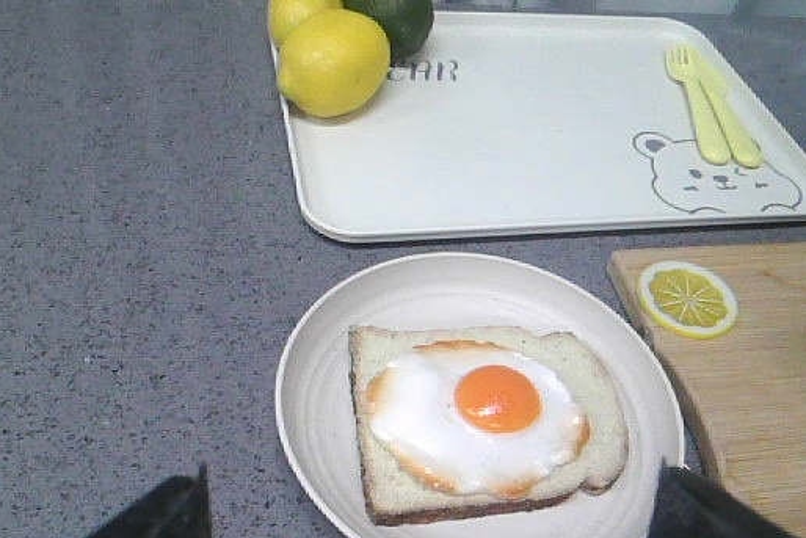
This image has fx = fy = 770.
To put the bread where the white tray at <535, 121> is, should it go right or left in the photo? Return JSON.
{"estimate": "right"}
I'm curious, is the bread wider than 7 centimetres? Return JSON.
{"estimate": true}
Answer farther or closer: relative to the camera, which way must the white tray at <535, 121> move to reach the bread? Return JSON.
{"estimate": "closer"}
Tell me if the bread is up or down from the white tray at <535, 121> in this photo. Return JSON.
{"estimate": "down"}
